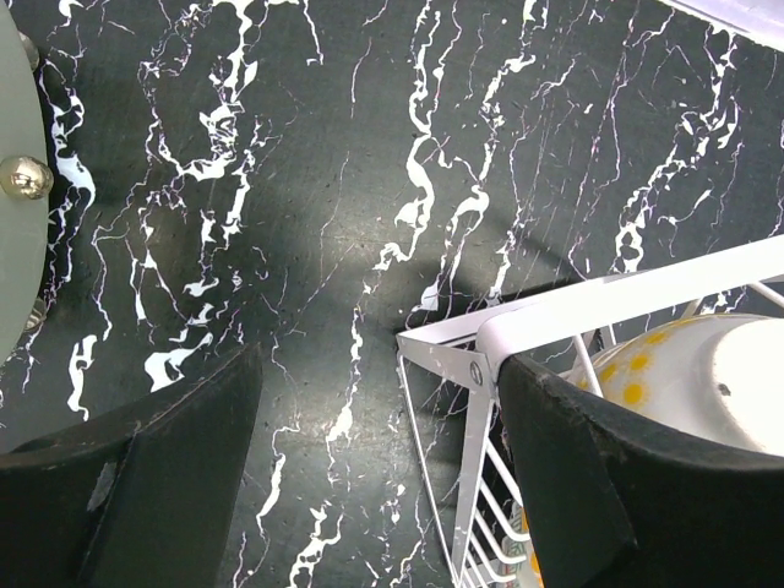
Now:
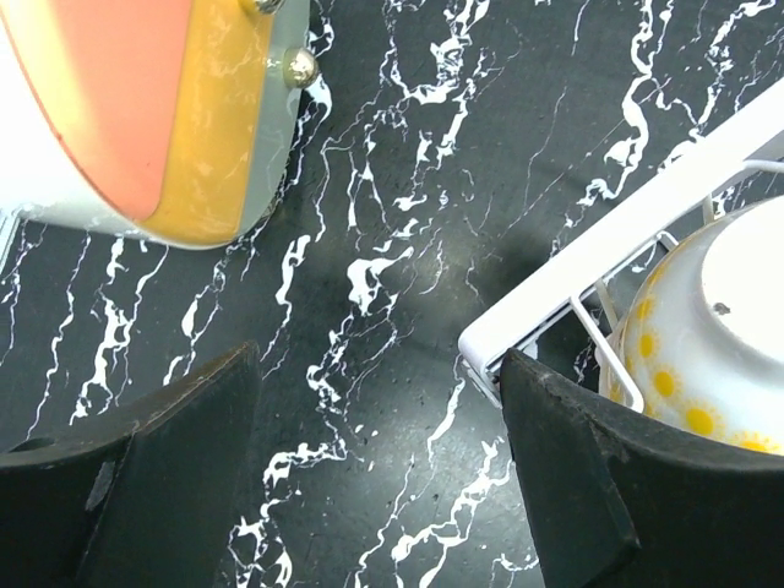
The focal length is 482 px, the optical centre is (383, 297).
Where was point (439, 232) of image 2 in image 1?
[237, 314]
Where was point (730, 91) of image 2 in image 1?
[504, 146]
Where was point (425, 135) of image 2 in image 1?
[207, 214]
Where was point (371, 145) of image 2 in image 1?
[149, 230]
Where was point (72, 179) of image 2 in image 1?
out of view
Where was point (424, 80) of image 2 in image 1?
[197, 154]
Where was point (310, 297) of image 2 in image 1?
[107, 398]
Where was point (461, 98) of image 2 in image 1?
[240, 171]
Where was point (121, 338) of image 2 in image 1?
out of view
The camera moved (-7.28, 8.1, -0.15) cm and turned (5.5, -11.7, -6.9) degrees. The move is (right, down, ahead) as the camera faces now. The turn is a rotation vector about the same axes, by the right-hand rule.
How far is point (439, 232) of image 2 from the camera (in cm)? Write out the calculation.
Match in image 1: (237, 314)
Lens distortion: small
Without the rotation = (237, 314) rotated by (-5.5, 11.7, 6.9) degrees = (335, 348)
Parallax in y = 348 - 232 = 116 px
Pixels from centre = 348 - 297 = 51 px
Depth = (focal length * move down - pixels from centre * move ahead) / parallax = (482 * 8.1 - 51 * (-0.15)) / 116 = (3904.2 - (-7.65)) / 116 = 3911.85 / 116 = 33.7 cm
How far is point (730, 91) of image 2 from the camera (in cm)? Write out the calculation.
Match in image 1: (504, 146)
Lens distortion: small
Without the rotation = (504, 146) rotated by (-5.5, 11.7, 6.9) degrees = (627, 208)
Parallax in y = 208 - 91 = 117 px
Pixels from centre = 208 - 297 = -89 px
Depth = (focal length * move down - pixels from centre * move ahead) / parallax = (482 * 8.1 - (-89) * (-0.15)) / 117 = (3904.2 - 13.35) / 117 = 3890.85 / 117 = 33.3 cm
